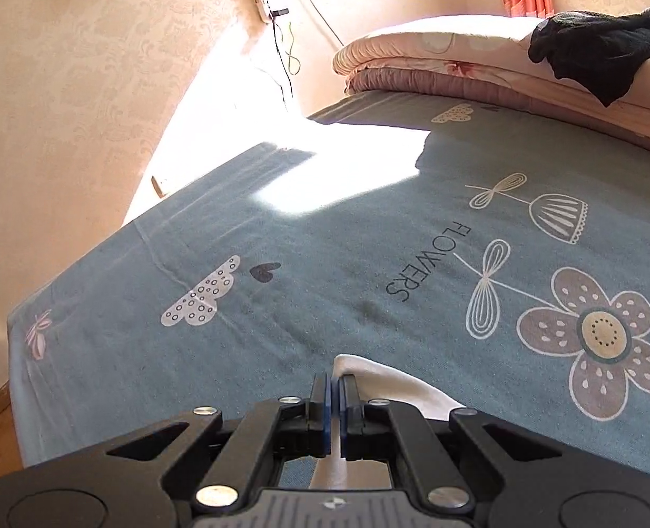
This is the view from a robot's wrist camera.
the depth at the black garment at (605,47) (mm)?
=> Maybe 448 millimetres.
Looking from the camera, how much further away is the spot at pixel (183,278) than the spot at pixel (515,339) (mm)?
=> 190 millimetres behind.
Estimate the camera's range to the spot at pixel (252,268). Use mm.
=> Its depth is about 503 millimetres.
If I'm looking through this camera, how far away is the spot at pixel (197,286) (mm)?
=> Depth: 506 millimetres.
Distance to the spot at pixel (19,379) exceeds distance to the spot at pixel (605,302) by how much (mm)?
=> 125 millimetres behind.
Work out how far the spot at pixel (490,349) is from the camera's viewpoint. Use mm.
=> The camera is 335 millimetres from the spot at pixel (490,349).
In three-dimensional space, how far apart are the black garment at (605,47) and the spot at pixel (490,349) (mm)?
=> Close to 552 millimetres.
